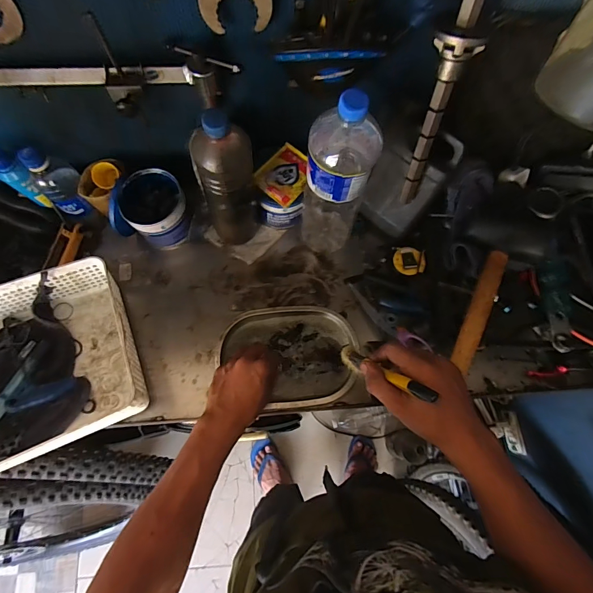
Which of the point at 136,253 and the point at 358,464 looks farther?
the point at 358,464

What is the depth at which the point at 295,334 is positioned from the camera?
594 millimetres

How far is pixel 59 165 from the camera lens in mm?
578

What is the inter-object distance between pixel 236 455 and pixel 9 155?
1122 millimetres

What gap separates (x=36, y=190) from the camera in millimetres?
576

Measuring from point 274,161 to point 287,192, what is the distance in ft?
0.214

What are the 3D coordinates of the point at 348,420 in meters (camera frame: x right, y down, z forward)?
(0.190, 0.457, 1.332)

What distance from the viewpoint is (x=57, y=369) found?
0.555 m

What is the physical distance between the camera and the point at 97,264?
0.568 meters

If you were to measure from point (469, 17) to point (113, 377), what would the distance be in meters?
0.644

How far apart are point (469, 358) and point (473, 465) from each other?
18.6 centimetres

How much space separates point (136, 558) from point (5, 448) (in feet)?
1.009

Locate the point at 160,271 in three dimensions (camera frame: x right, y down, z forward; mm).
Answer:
(-240, -45, 640)

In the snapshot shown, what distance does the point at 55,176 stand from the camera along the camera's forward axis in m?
0.566

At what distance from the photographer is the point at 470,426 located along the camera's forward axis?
38.1 centimetres

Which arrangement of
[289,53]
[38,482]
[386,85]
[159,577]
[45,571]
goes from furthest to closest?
[45,571], [38,482], [386,85], [289,53], [159,577]

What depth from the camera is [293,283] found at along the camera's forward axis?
0.632 metres

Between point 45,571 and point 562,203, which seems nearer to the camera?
point 562,203

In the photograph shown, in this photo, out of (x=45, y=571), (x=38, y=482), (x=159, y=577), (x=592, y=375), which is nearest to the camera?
(x=159, y=577)

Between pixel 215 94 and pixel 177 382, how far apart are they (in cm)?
42.4

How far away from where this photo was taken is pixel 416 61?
0.475m

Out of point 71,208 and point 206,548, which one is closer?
point 71,208

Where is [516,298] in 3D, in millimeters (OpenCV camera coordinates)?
(337, 3, 557)
